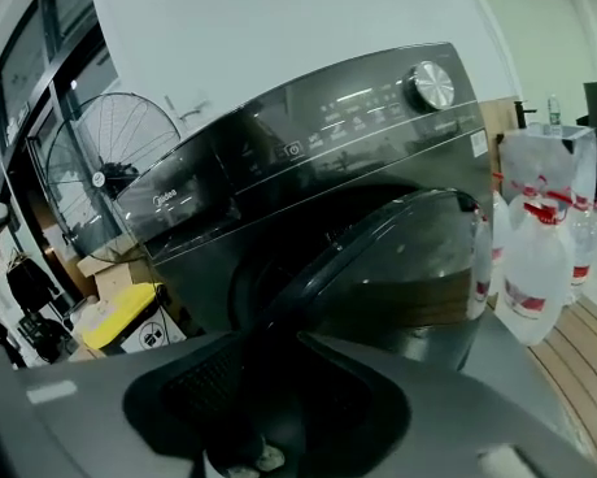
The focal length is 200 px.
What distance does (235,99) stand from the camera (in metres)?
0.784

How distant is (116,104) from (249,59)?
31.15 inches

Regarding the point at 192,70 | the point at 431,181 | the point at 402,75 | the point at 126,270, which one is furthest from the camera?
the point at 126,270

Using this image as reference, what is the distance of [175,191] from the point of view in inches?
9.11

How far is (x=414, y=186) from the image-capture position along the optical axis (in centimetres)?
23.7

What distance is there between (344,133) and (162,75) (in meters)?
1.126

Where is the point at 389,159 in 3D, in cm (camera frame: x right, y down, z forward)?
(11.4, -9.7, 22.5)

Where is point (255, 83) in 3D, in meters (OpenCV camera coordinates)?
(-0.183, -0.731, 0.763)

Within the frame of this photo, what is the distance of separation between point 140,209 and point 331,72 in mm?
323

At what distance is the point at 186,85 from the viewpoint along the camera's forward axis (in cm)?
72.4

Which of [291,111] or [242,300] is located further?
[242,300]

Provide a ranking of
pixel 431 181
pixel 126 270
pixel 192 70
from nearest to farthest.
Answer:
1. pixel 431 181
2. pixel 192 70
3. pixel 126 270

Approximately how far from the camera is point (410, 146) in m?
0.220

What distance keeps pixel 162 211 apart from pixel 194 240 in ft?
0.213

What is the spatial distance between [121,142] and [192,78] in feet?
1.766

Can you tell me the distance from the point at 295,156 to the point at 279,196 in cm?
5.1

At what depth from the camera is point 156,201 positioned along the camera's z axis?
23.7cm

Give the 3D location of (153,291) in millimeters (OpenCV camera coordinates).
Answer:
(-590, 221, 663)

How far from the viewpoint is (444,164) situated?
0.231 meters

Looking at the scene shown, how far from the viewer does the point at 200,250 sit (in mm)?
263

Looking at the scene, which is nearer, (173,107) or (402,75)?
(402,75)

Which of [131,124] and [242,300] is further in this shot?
[131,124]

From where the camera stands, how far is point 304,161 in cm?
22.2
